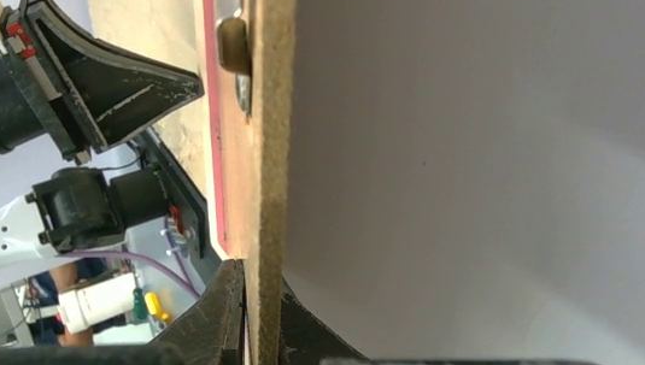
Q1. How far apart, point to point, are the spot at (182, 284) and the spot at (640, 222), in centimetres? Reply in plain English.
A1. It comes to 62.1 cm.

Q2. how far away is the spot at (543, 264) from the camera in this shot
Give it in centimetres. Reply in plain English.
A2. Roughly 19.8 cm from the viewpoint.

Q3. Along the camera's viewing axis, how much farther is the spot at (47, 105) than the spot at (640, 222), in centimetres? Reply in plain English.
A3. I'd say 13.8 cm.

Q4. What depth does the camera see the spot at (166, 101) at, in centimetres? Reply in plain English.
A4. The depth is 35.1 cm.

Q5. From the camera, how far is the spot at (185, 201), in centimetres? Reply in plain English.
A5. The spot at (185, 201) sits about 56.5 cm away.

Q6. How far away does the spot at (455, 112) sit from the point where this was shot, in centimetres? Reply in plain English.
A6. 21.0 cm, roughly.

